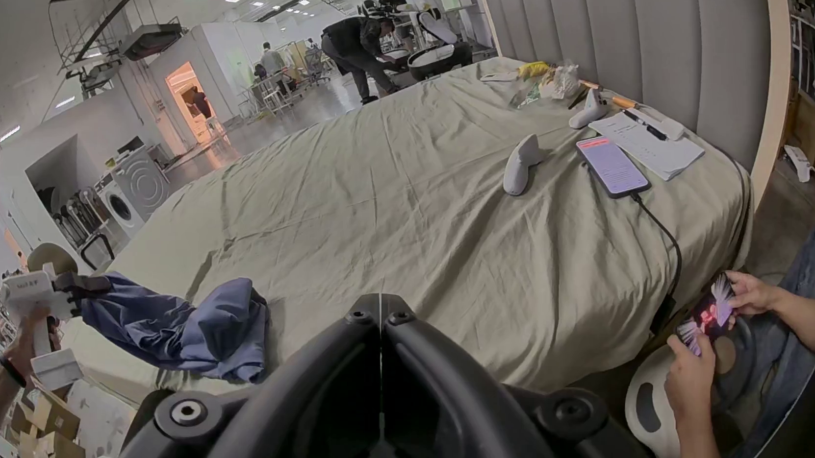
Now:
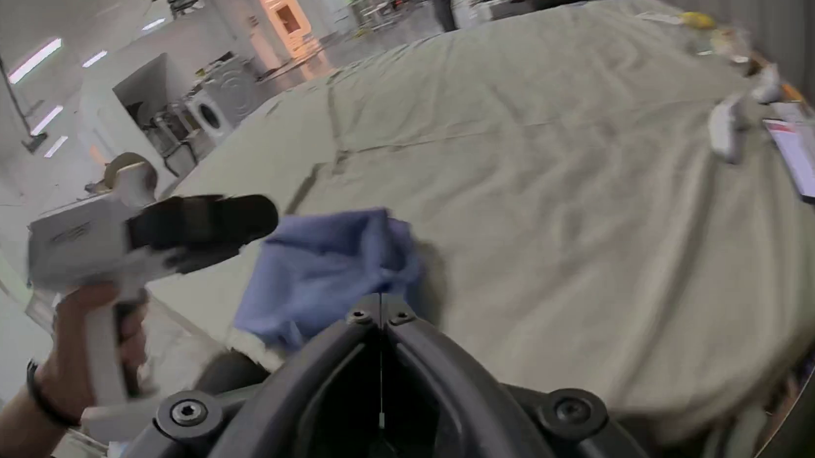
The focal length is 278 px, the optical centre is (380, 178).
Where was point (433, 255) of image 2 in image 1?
[278, 305]
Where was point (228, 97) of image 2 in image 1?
[137, 188]
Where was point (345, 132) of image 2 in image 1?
[232, 223]
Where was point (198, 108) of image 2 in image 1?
[109, 199]
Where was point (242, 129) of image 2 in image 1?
[152, 222]
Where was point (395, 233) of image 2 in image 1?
[252, 296]
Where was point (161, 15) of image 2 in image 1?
[73, 94]
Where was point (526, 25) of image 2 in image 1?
[383, 110]
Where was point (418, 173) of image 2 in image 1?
[277, 251]
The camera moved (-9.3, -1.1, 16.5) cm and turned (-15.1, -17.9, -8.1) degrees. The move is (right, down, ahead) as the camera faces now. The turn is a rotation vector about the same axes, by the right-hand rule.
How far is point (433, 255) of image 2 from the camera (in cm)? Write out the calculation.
Match in image 1: (278, 305)
Lens distortion: too large to triangulate
Depth ≈ 28.0 cm
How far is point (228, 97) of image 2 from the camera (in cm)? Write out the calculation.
Match in image 1: (137, 188)
Lens distortion: too large to triangulate
Depth ≈ 247.8 cm
